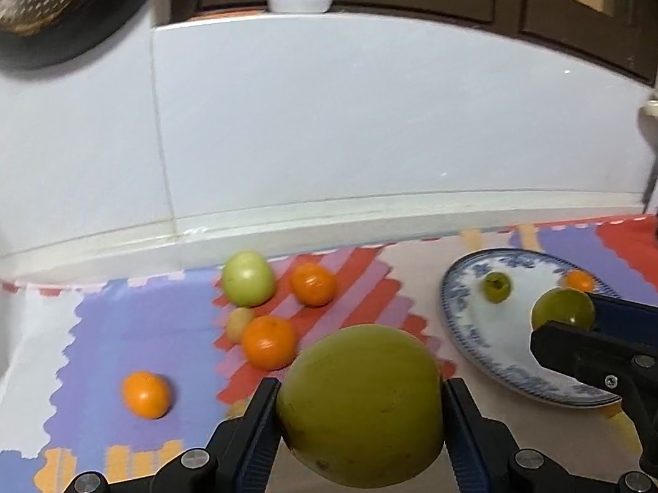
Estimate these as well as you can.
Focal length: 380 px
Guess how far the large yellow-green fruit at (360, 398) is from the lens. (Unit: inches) Approximately 3.6 in
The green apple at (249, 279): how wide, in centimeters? Approximately 4.7 cm
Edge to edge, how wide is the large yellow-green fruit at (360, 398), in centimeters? Approximately 4.4 cm
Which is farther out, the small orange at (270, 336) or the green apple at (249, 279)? The green apple
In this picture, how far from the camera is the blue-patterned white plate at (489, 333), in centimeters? Approximately 31.5 cm
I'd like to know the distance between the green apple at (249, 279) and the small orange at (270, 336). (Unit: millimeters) Approximately 73 mm
